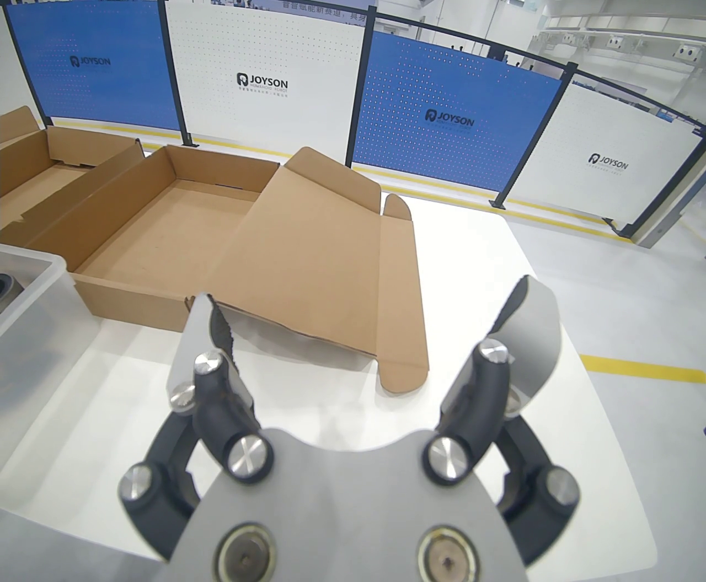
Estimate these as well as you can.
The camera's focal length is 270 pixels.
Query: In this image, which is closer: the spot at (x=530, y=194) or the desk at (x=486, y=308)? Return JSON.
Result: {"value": "desk at (x=486, y=308)"}
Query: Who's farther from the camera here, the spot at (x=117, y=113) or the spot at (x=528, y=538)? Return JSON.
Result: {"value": "spot at (x=117, y=113)"}
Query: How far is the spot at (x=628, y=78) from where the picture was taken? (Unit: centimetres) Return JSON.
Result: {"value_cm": 180}
